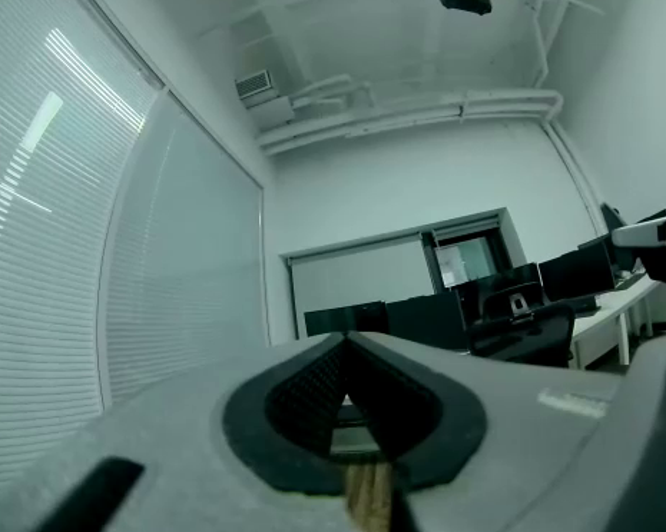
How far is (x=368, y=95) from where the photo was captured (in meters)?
1.610

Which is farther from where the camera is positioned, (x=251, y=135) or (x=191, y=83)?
(x=251, y=135)

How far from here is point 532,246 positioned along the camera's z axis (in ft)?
4.882

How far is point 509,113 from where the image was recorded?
154.0 cm

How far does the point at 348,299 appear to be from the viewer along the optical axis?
6.343ft

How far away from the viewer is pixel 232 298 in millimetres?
1310

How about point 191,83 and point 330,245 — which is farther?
point 330,245

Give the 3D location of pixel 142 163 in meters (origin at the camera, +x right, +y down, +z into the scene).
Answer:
(-0.847, -0.415, 0.703)

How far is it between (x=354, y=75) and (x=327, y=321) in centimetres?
244.4

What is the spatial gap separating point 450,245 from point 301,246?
1480 mm

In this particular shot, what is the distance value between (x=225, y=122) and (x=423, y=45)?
2072 millimetres

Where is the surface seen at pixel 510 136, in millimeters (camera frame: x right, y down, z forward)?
(1964, -1349, 1680)

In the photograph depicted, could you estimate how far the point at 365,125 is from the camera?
173.1cm

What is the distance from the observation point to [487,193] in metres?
1.658

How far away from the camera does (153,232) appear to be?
78.9 centimetres

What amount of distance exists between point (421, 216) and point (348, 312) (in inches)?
40.33

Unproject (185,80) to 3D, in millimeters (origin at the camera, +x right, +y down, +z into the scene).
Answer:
(-918, -1080, 866)

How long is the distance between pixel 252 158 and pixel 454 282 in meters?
2.232

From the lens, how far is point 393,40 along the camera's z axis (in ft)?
4.511

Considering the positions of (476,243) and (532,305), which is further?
(476,243)

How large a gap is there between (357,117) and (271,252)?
4.716 ft

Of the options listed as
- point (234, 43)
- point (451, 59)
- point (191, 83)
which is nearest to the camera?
point (191, 83)

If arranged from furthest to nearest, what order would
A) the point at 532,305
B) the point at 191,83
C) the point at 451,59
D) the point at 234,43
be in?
the point at 451,59 > the point at 234,43 > the point at 191,83 > the point at 532,305
